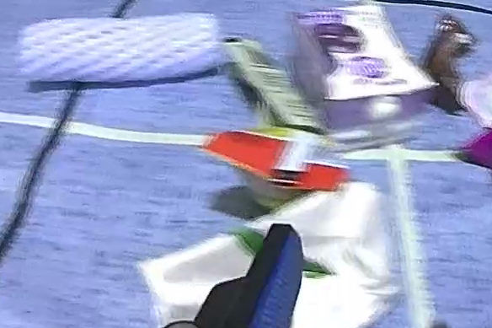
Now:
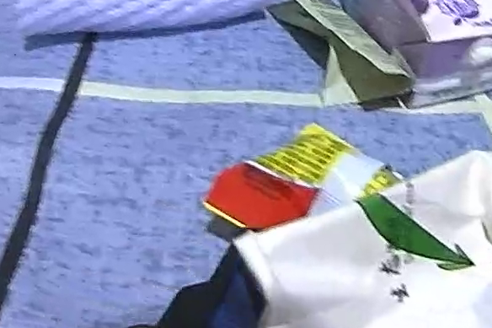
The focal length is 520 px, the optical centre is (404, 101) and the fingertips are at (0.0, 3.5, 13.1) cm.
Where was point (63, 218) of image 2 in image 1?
[42, 223]
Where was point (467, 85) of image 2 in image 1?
[378, 135]
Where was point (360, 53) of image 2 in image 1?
[279, 107]
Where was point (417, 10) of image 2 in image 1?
[324, 72]
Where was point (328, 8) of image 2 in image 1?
[266, 67]
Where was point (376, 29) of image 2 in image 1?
[302, 86]
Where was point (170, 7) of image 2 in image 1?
[139, 64]
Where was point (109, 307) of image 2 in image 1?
[67, 288]
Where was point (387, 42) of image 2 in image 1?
[311, 97]
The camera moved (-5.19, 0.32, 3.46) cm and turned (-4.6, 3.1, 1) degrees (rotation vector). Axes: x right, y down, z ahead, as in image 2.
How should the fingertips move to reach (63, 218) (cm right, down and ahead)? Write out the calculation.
In image 1: (42, 223)
Lens distortion: too large to triangulate
Depth: about 13.1 cm
Right of the camera: about -10.4 cm
Down from the camera: about 3.6 cm
From the fingertips = (right, down, depth) - fingertips = (-10.4, 3.6, 13.1) - (0.0, 3.5, 13.1) = (-10.4, 0.1, 0.0) cm
Would closing now pinch that exact spot? no
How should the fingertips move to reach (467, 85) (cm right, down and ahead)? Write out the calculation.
In image 1: (378, 135)
Lens distortion: small
Without the rotation = (378, 135) rotated by (4.6, -3.1, -1) degrees = (350, 94)
Parallax in x = 350 - 467 = -117 px
Pixels from centre = 350 - 404 = -54 px
Depth = (focal length * move right - pixels from centre * move ahead) / parallax = (520 * (-5.19) - (-54) * 3.46) / (-117) = (-2698.8 - (-186.84)) / (-117) = -2511.96 / (-117) = 21.5 cm
Right of the camera = (x - centre x) * depth / focal length = (467 - 404) * 21.5 / 520 = 2.6 cm
Down from the camera = (y - centre y) * depth / focal length = (85 - 101) * 21.5 / 520 = -0.7 cm
From the fingertips = (right, down, depth) - fingertips = (2.6, -0.7, 21.5) - (0.0, 3.5, 13.1) = (2.6, -4.2, 8.4) cm
Would closing now pinch that exact spot? no
